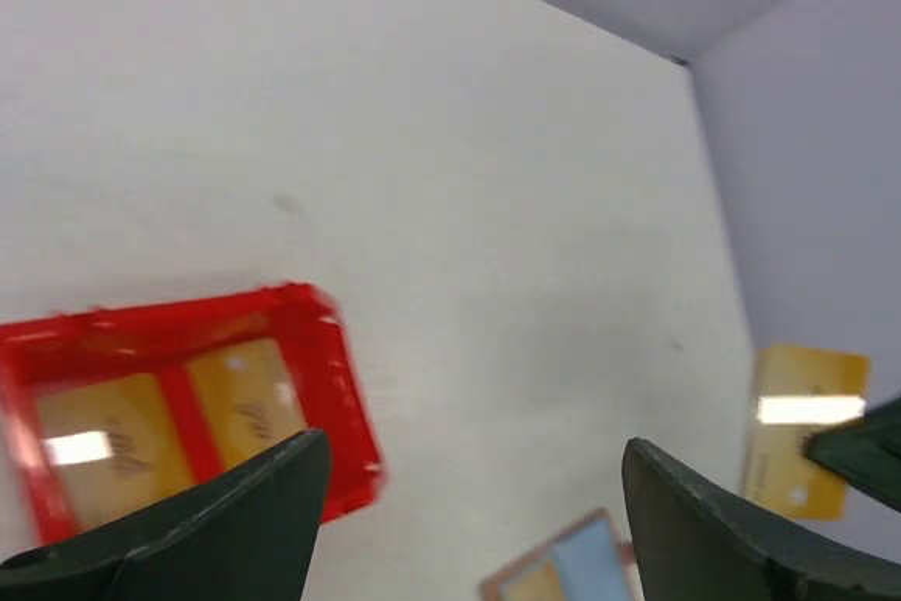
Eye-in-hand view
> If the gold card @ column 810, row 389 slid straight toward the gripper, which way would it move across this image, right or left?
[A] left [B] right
A
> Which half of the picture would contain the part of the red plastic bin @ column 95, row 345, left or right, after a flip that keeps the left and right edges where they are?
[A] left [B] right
A
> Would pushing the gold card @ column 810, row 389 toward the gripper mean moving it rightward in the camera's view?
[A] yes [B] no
B
